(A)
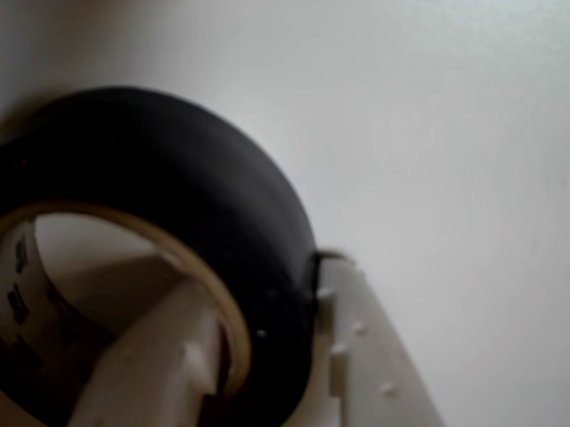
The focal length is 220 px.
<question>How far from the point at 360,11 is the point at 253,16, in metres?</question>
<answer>About 0.038 meters.</answer>
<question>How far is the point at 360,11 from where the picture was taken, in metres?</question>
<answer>Looks like 0.078 meters.</answer>
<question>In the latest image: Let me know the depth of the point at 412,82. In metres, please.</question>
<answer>Somewhere near 0.085 meters.</answer>
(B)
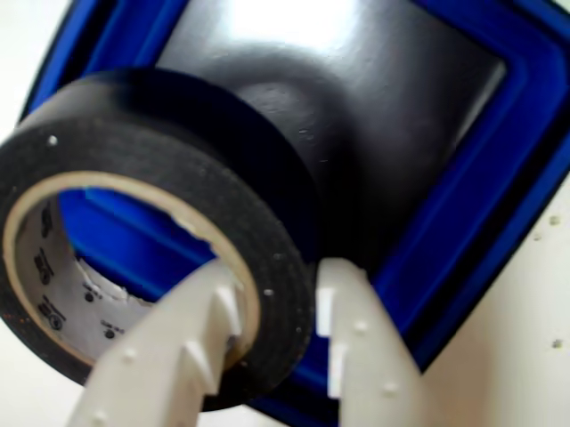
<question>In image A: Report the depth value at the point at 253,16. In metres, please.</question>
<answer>It's about 0.077 meters away.</answer>
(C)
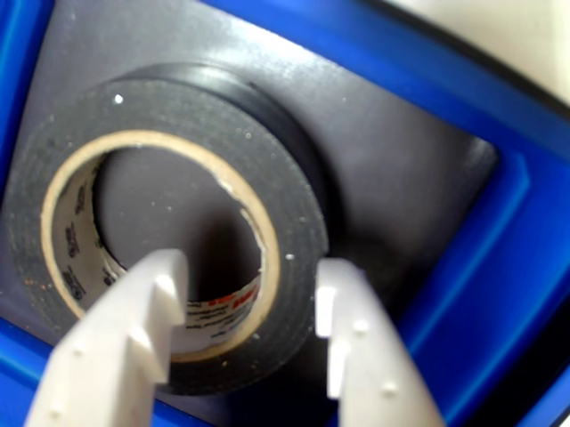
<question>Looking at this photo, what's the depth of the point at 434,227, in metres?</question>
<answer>The point at 434,227 sits about 0.124 meters away.</answer>
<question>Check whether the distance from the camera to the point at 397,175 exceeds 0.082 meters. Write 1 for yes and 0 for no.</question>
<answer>1</answer>
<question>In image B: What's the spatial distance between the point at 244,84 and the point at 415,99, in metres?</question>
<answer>It's about 0.120 meters.</answer>
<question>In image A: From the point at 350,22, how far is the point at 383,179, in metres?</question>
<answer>They're about 0.061 meters apart.</answer>
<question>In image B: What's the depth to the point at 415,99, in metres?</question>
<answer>It's roughly 0.149 meters from the lens.</answer>
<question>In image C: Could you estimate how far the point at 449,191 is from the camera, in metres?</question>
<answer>Roughly 0.118 meters from the viewpoint.</answer>
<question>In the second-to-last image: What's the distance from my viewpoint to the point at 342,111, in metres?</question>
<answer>It's about 0.156 meters away.</answer>
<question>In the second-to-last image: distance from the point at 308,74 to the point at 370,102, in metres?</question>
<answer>About 0.048 meters.</answer>
